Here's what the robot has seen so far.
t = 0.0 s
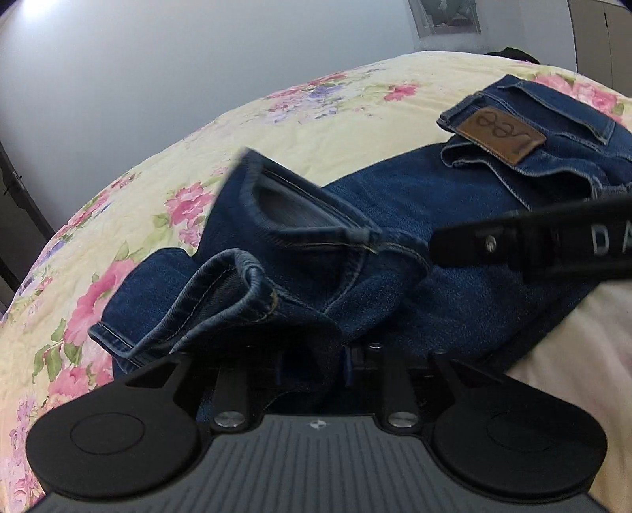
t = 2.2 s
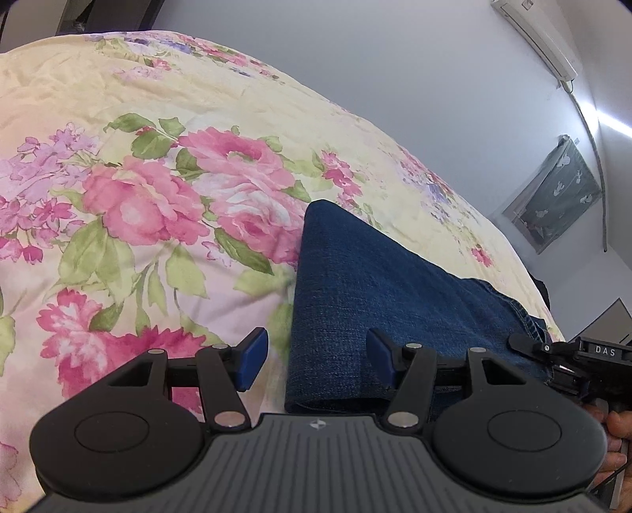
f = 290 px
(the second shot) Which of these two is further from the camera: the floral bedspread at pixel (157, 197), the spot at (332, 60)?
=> spot at (332, 60)
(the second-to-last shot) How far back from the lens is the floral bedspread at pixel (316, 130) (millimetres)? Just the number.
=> 428
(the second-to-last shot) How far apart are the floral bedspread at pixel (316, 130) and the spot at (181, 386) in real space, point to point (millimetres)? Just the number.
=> 433
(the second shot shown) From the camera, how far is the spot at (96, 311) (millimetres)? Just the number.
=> 127
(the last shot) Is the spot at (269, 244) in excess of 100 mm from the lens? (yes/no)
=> Yes
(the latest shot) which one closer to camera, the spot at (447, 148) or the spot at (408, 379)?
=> spot at (408, 379)
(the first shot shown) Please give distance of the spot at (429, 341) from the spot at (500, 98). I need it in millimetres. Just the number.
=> 281
